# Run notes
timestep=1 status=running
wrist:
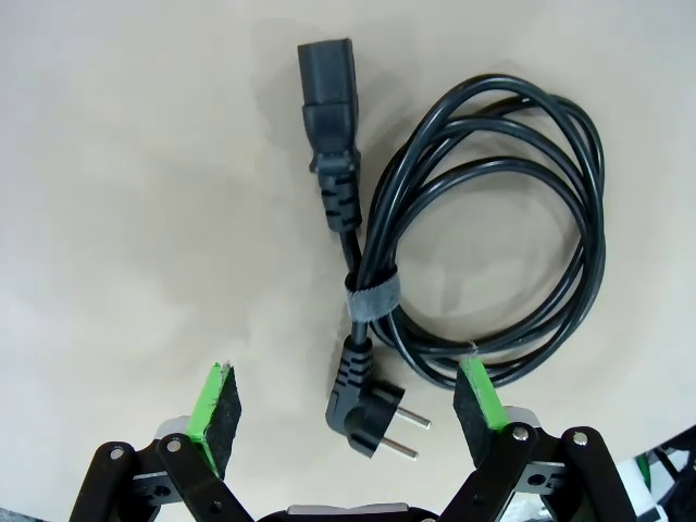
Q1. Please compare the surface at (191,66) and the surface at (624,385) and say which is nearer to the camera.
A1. the surface at (191,66)

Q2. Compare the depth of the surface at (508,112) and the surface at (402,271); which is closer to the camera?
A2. the surface at (508,112)

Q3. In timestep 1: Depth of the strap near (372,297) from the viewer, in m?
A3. 0.139 m

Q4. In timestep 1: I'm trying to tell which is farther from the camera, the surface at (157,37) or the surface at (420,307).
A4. the surface at (420,307)

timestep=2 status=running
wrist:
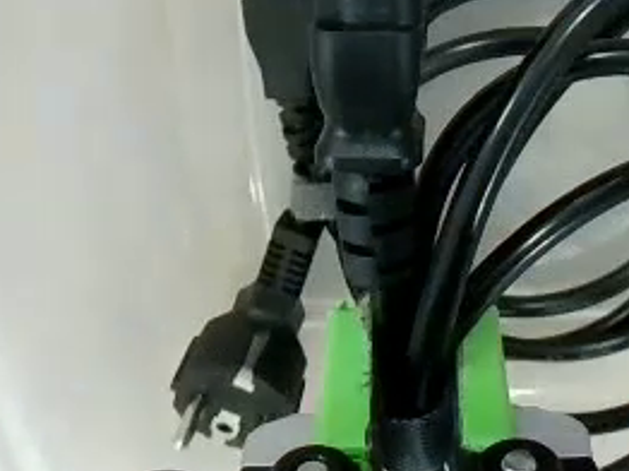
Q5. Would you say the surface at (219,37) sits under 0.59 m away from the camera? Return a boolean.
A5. true

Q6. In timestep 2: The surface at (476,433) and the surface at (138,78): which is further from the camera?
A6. the surface at (138,78)

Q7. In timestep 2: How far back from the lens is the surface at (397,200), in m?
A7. 0.125 m

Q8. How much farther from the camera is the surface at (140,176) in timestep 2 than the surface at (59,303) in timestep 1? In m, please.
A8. 0.097 m

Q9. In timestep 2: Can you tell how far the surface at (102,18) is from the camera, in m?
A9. 0.226 m

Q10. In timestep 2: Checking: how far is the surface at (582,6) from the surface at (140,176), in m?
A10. 0.147 m

